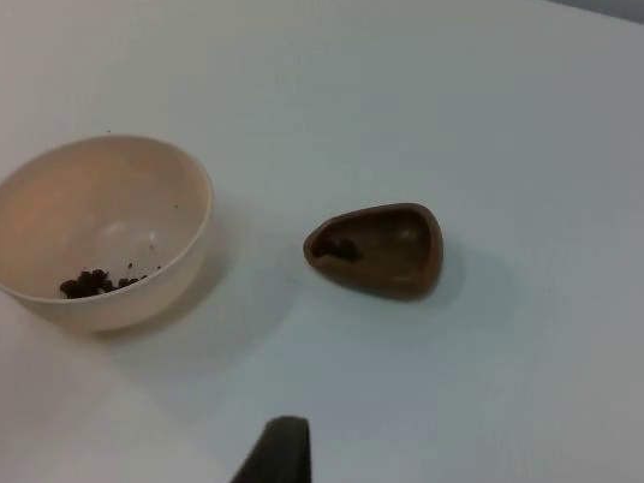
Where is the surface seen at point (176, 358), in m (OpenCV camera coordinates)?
(-0.092, 0.074, 0.463)

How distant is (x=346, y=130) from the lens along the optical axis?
61.1cm

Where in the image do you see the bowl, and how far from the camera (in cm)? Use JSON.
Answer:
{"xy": [95, 230], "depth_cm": 53.0}

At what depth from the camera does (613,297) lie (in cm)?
47.5

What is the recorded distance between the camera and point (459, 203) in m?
0.544

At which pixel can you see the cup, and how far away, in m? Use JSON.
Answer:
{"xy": [377, 249], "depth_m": 0.506}

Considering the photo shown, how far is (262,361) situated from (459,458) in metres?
0.134

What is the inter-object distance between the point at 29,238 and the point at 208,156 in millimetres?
159

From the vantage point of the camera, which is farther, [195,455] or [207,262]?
[207,262]

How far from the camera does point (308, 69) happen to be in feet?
2.213

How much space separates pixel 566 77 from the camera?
0.644 meters

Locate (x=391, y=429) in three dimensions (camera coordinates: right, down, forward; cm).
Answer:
(4.0, 10.9, 42.0)

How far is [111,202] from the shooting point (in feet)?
1.728

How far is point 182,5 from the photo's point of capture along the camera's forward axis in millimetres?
763

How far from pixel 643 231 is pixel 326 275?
22.6cm

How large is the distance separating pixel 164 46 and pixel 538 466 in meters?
0.516

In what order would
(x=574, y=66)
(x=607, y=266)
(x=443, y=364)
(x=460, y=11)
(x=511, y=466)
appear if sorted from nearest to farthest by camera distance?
(x=511, y=466), (x=443, y=364), (x=607, y=266), (x=574, y=66), (x=460, y=11)

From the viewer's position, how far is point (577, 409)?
422mm

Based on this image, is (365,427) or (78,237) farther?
(78,237)
